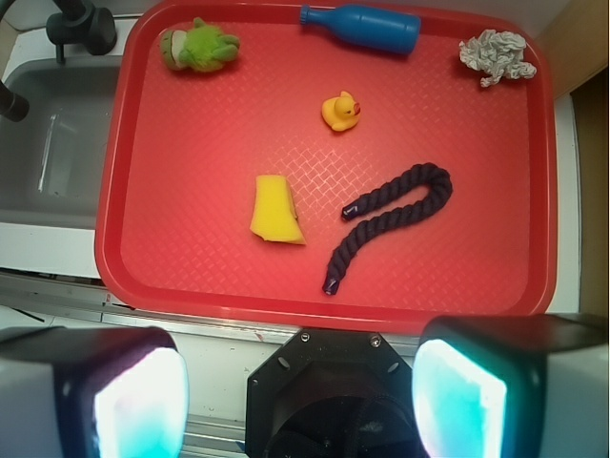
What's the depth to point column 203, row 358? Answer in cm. about 28 centimeters
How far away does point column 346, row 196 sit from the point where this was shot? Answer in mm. about 287 millimeters
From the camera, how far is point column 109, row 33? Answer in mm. about 302 millimeters
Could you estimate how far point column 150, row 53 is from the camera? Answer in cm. about 31 centimeters
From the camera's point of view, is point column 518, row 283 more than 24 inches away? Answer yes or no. no
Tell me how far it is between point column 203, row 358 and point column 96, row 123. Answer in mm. about 258 millimeters
